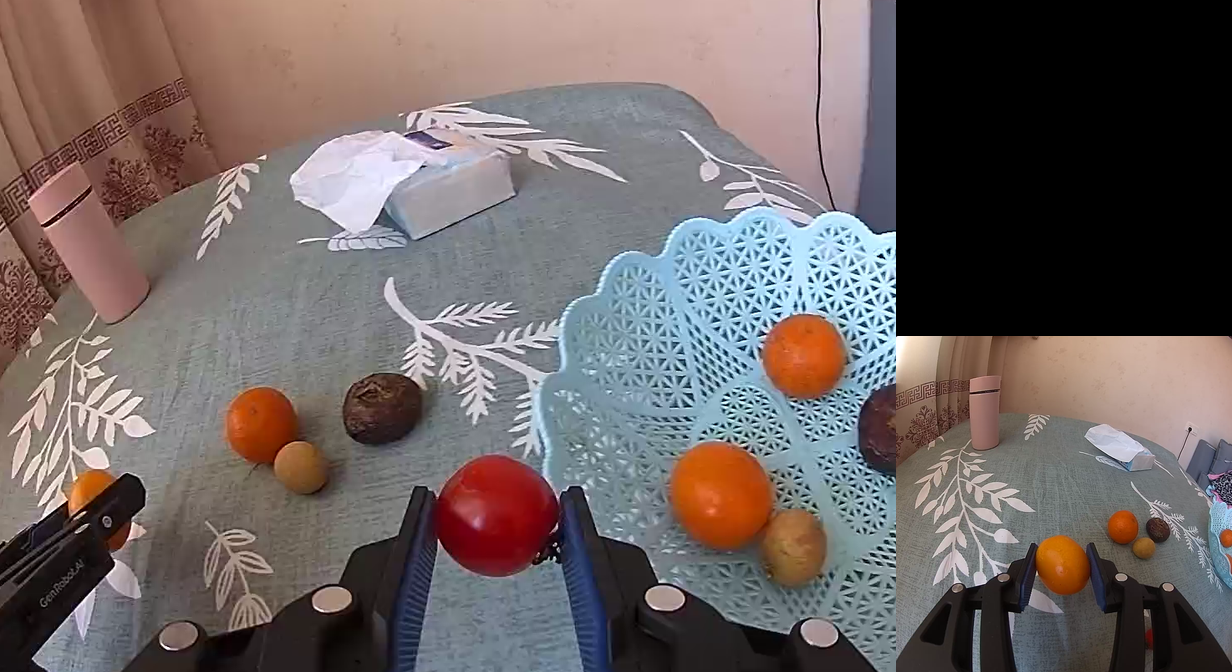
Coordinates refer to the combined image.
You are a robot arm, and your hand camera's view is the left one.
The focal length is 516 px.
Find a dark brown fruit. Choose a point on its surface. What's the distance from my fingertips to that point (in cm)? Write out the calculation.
Where the fingertips would meet: at (497, 518), depth ≈ 12.9 cm
Dark brown fruit: at (382, 408), depth ≈ 23.8 cm
Ahead = object depth − fingertip depth = 23.8 − 12.9 = 10.9 cm
Right of the fingertips ≈ -5.3 cm
Down from the fingertips ≈ -2.1 cm
Distance = √(ahead² + right² + down²) = √(10.9² + (-5.3)² + (-2.1)²) = 12.3 cm
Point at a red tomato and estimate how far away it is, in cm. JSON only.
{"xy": [497, 526], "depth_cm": 11.0}
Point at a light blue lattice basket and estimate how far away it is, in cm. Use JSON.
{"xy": [667, 296], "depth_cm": 23.2}
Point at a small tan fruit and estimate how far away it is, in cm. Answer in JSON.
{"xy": [794, 547], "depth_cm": 14.6}
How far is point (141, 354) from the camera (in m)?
0.344
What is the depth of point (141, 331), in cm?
36.6
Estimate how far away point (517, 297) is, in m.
0.304
